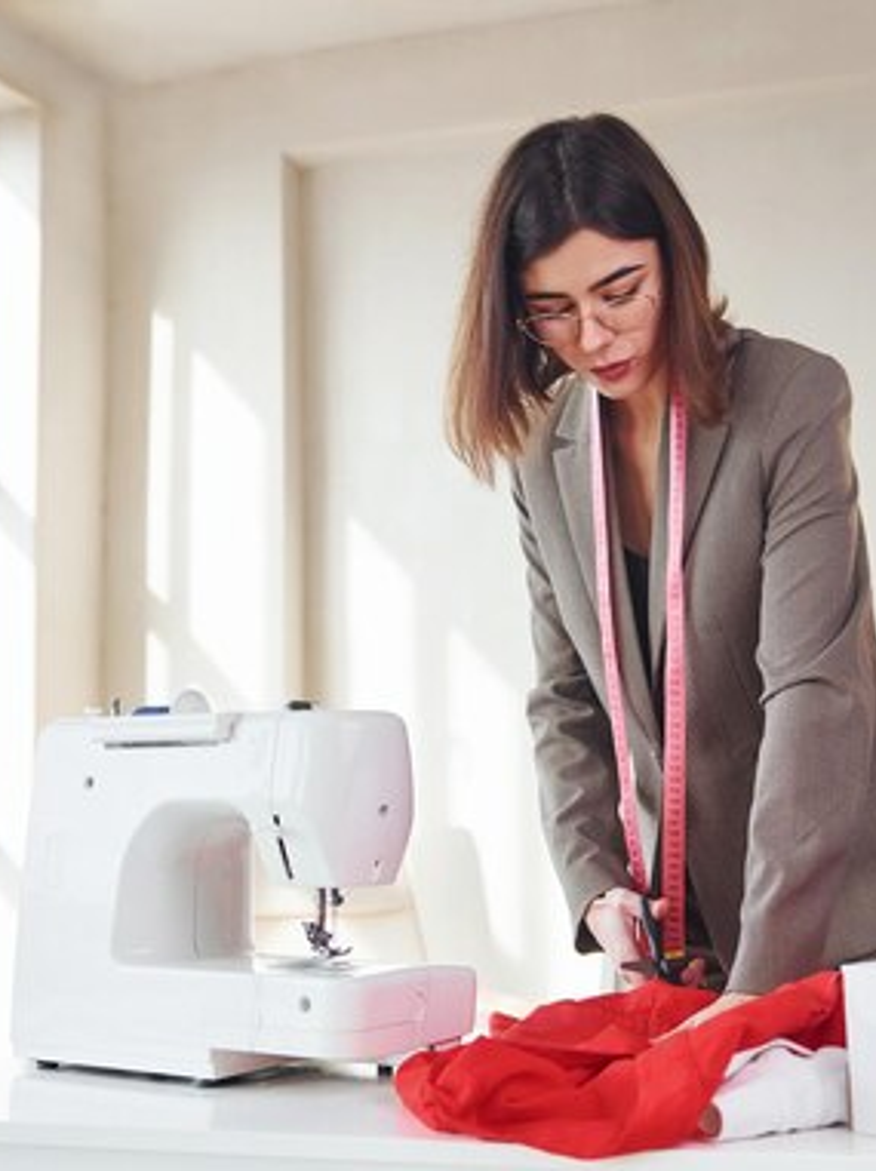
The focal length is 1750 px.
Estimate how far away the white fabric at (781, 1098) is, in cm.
124.1
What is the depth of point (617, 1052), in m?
1.253
